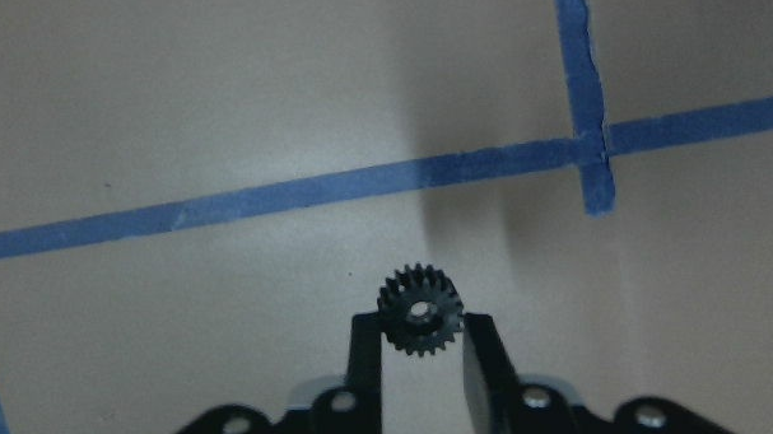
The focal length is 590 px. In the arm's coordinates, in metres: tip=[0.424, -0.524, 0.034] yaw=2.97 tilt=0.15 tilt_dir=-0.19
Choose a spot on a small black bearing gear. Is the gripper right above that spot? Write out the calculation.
Small black bearing gear: at (419, 311)
Going straight down, the gripper lands at: (421, 351)
Gap right in the image ≈ -0.001 m
Gap up in the image ≈ 0.007 m
Image right, in the arm's axes = (cos(yaw), sin(yaw)) = (cos(2.97), sin(2.97)) = (-0.985, 0.171)
Image up, in the arm's axes = (-sin(yaw), cos(yaw)) = (-0.171, -0.985)
Move = gap right * image right + gap up * image up = -0.001 * (-0.985, 0.171) + 0.007 * (-0.171, -0.985) = (0.000, -0.007) m
Goal = tip + move = (0.424, -0.524) + (0.000, -0.007) = (0.424, -0.531) m
Length of the move = sqrt(0.000^2 + (-0.007)^2) = 0.007 m
Lined up (within 0.02 m)? 0.007 < 0.02, so yes
